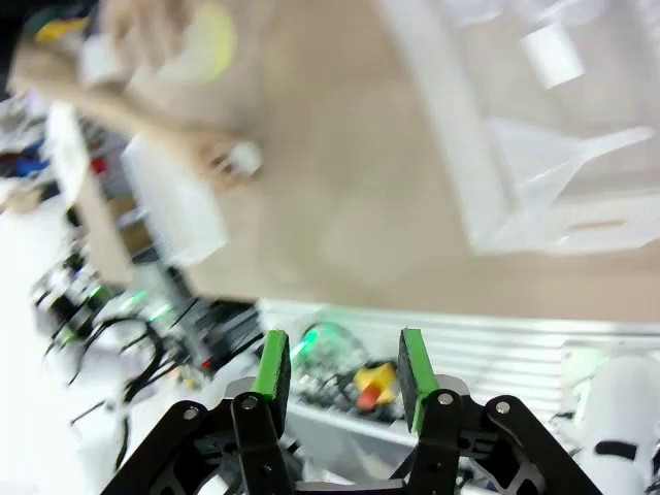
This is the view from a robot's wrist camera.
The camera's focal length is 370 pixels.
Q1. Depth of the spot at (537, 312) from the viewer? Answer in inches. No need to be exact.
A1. Approximately 14 in.

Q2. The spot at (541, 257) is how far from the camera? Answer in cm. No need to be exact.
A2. Approximately 34 cm.

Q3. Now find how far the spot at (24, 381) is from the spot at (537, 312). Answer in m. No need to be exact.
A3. Approximately 4.67 m.

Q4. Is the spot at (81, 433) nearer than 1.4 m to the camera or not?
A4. No.

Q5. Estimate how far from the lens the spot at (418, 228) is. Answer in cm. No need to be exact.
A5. Approximately 43 cm.

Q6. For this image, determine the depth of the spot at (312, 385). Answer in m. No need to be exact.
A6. Approximately 0.93 m.

